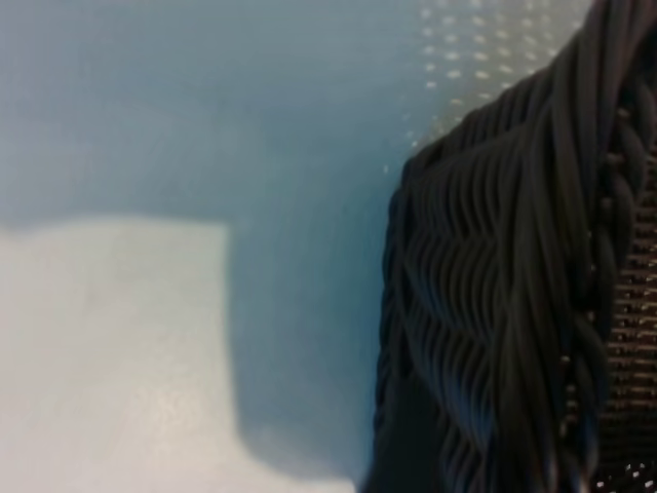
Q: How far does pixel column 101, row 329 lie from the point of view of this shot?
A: 16.1 cm
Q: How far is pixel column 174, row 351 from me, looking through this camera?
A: 17.1 cm
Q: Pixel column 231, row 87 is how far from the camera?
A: 16.7 cm
